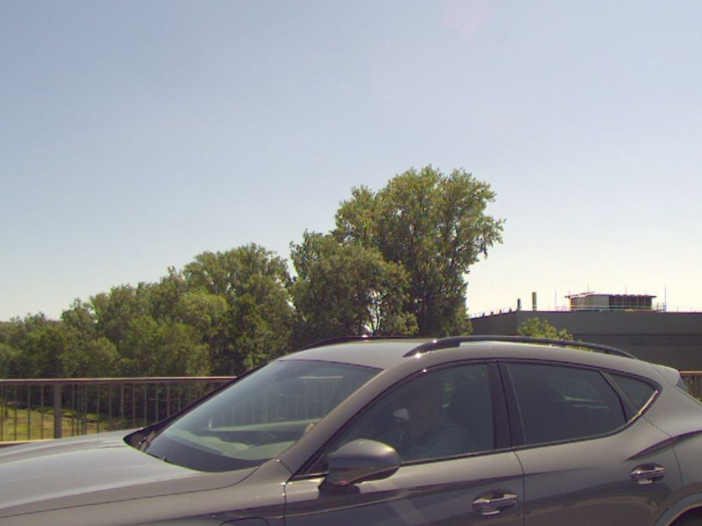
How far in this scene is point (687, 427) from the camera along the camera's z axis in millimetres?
3898

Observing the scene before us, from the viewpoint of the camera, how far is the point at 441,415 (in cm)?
320

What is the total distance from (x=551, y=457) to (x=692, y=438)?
0.99m

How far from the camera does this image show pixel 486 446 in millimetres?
3545

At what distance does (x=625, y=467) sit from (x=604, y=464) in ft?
0.49

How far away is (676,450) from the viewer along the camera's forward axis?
3.76 m

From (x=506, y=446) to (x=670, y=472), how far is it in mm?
796

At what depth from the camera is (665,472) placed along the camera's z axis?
3647 mm

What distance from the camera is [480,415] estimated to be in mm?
3779

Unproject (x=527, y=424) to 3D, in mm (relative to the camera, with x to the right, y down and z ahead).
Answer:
(852, 752, 3696)

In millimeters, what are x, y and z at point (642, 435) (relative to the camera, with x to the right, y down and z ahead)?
(1400, 796, 3671)

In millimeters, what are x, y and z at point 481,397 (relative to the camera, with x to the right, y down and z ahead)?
(614, 612, 3626)

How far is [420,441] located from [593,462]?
905 millimetres

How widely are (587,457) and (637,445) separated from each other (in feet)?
1.15

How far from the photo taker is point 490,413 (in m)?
3.78

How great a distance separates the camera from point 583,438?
3.41 m

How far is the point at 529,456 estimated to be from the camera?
330 centimetres

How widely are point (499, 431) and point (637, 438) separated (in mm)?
658
